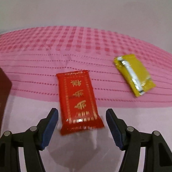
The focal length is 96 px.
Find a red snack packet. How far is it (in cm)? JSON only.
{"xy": [79, 101], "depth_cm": 14.0}
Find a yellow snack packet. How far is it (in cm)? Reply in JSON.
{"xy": [133, 73], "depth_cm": 17.9}
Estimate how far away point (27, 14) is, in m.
0.267
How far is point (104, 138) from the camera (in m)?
0.122
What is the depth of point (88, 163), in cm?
10.0
